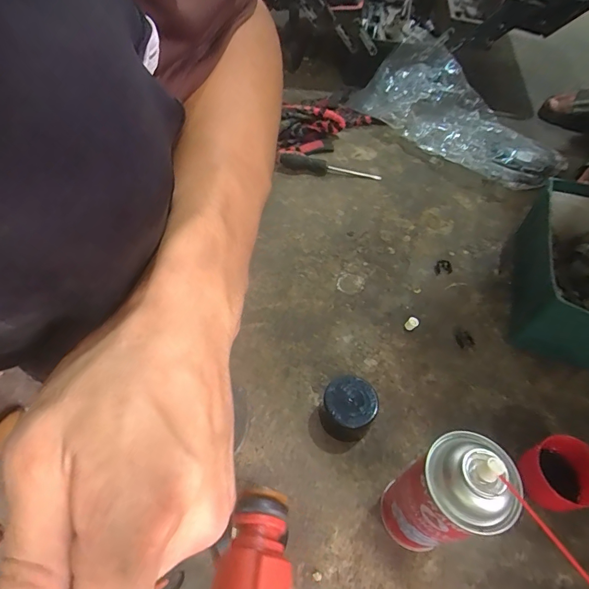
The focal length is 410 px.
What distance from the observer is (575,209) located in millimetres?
590

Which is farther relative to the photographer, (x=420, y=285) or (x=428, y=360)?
(x=420, y=285)

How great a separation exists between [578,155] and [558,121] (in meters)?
0.086

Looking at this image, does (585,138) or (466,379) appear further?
(585,138)

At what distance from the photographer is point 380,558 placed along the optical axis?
1.306ft

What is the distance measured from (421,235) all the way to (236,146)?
0.480 metres

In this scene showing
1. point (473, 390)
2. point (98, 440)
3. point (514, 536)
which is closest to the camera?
point (98, 440)

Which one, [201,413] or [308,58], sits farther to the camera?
[308,58]

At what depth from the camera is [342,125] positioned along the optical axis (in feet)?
2.626

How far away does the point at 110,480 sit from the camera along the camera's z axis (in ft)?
0.407

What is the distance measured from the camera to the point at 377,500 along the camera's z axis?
1.402 ft

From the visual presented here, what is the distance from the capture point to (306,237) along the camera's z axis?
0.646 meters

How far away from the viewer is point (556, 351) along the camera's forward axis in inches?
20.01

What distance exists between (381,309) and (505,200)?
341 mm

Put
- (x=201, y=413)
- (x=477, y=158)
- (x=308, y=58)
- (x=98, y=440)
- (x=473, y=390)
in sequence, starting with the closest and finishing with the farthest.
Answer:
(x=98, y=440)
(x=201, y=413)
(x=473, y=390)
(x=477, y=158)
(x=308, y=58)

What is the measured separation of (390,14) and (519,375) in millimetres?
1161

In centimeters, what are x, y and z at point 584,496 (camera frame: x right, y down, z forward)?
(27.9, 19.4, 38.9)

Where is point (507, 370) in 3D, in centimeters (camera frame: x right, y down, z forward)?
(27.2, 9.8, 51.7)

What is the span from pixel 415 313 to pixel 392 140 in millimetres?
414

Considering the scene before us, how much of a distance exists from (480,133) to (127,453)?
85.1 centimetres

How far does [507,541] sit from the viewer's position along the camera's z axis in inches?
15.92

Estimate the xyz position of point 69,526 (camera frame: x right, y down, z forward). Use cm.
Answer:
(-7.1, 7.4, 12.8)

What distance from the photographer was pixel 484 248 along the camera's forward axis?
640 millimetres
